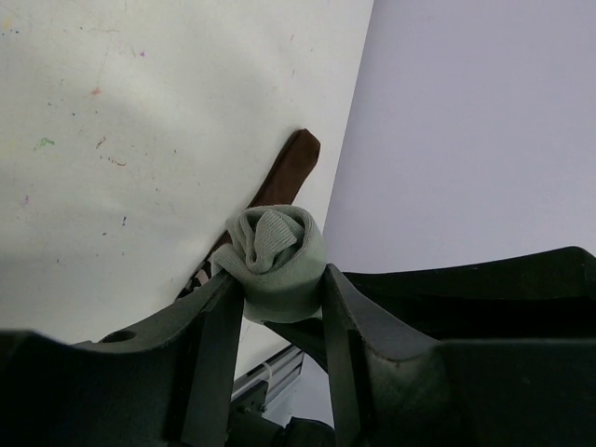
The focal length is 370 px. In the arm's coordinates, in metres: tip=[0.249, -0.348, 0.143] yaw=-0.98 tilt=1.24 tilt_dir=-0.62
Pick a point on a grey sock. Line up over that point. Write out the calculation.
Grey sock: pixel (277, 253)
Going straight down, the gripper lands at: (54, 213)
Offset right in the picture ≈ -0.015 m, ignoring height (the point only appears right of the landing spot because of the viewpoint)
Offset up in the picture ≈ 0.019 m, ignoring height (the point only appears below the landing spot because of the viewpoint)
Picture right, in the arm's axes = (cos(yaw), sin(yaw)) = (cos(-0.98), sin(-0.98)) = (0.557, -0.830)
Picture up, in the arm's axes = (-sin(yaw), cos(yaw)) = (0.830, 0.557)
Move = offset right × picture right + offset up × picture up = -0.015 × (0.557, -0.830) + 0.019 × (0.830, 0.557) = (0.007, 0.023) m
Target = tip + move = (0.249, -0.348) + (0.007, 0.023) = (0.256, -0.325) m
Length of the move = √(0.007² + 0.023²) = 0.024 m
Already lined up (within 0.02 m)? 0.024 ≥ 0.02, so no
